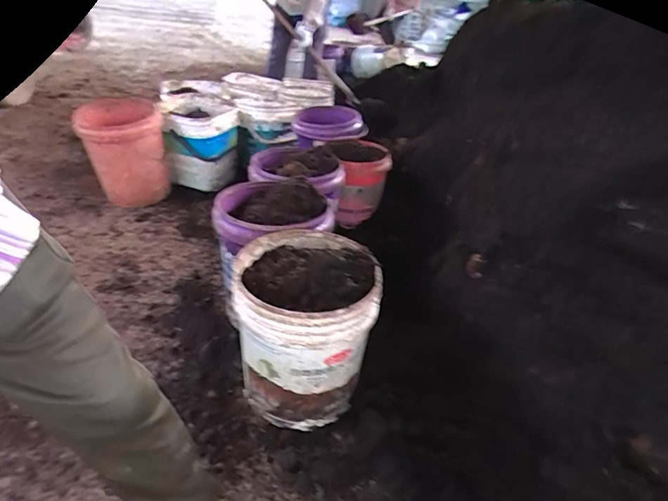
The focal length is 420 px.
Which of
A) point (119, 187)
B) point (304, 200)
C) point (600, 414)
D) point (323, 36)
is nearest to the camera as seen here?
point (600, 414)

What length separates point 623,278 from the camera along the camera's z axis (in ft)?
3.11

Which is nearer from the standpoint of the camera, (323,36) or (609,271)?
(609,271)

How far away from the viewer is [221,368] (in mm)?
1079

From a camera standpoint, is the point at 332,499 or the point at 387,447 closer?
the point at 332,499

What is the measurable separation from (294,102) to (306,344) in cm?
146.3

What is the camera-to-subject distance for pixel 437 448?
90.8 cm

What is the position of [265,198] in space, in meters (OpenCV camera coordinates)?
(-0.185, -0.139, 1.120)

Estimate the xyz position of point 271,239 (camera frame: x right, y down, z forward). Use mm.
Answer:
(-145, -25, 961)

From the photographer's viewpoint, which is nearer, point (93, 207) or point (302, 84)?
point (93, 207)

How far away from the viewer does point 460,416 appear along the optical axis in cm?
95.0

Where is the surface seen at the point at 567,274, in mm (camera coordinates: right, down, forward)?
(575, 60, 1022)

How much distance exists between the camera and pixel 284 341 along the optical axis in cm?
77.9

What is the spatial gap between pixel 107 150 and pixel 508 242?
1429mm

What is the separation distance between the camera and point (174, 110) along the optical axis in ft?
5.67

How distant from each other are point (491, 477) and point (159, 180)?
151.1cm

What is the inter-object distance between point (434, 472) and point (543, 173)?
2.904 ft

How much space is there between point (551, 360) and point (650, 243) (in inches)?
13.71

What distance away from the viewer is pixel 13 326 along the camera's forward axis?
0.41 m

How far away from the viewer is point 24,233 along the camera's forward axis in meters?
0.38

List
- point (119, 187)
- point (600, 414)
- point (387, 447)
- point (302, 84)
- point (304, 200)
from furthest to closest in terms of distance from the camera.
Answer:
point (302, 84) > point (119, 187) > point (304, 200) > point (387, 447) > point (600, 414)

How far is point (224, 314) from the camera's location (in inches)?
48.11

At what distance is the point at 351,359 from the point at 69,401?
0.55 metres
